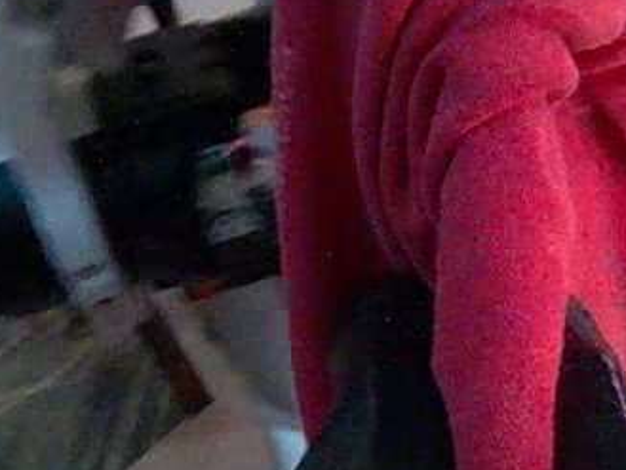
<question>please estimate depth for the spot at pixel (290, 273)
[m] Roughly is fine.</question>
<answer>0.09m from the camera.</answer>
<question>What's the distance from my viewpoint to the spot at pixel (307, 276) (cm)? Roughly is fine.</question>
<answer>About 9cm from the camera.</answer>
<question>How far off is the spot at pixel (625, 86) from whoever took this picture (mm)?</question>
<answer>Roughly 114mm.</answer>
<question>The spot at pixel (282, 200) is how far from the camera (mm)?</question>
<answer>I'd say 94mm.</answer>
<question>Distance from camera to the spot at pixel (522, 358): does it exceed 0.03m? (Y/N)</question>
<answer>Y</answer>
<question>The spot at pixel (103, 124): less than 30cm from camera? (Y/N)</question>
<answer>Y</answer>
